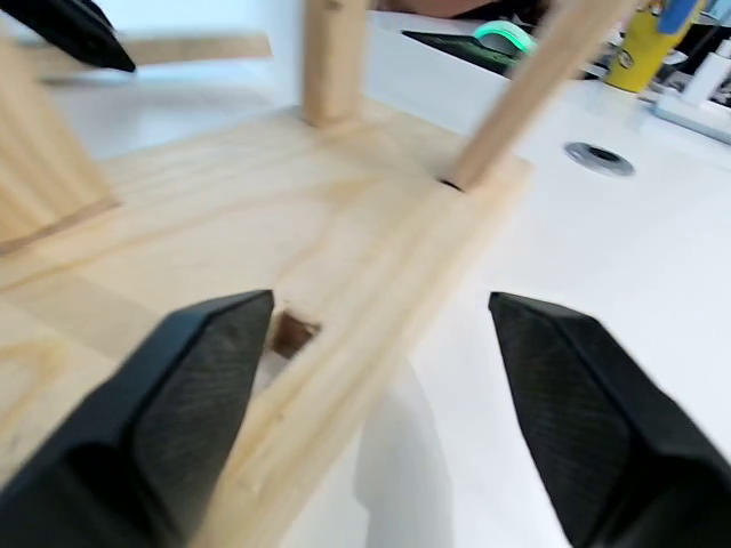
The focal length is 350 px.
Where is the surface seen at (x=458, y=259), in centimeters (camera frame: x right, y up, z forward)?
(4.0, 1.3, 15.9)

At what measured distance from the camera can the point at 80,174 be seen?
5.43 inches

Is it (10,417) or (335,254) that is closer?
(10,417)

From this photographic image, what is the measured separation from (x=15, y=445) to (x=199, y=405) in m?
0.06

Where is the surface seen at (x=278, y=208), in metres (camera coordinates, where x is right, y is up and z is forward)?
(-0.044, 0.038, 0.163)

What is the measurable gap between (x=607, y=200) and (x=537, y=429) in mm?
251

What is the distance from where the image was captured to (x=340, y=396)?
105mm

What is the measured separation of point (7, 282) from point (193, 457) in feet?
0.34

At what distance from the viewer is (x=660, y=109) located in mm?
460

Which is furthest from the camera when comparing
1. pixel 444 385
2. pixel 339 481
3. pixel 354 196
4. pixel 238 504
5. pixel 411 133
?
pixel 411 133

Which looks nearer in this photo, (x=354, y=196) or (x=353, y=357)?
(x=353, y=357)

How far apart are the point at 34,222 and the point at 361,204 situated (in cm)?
13.0

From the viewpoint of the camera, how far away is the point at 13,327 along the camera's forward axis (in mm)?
101

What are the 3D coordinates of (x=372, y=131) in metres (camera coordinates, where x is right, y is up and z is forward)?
(0.001, 0.108, 0.239)

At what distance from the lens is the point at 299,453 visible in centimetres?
9.3

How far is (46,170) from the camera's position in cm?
13.0

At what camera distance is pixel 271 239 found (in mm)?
148

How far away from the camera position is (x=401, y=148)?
8.93 inches

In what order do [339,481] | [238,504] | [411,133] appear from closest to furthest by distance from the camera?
1. [238,504]
2. [339,481]
3. [411,133]

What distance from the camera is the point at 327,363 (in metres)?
0.11

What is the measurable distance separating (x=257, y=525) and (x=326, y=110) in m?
0.23

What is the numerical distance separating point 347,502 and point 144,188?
0.15 m

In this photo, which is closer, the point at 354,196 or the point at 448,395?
the point at 448,395
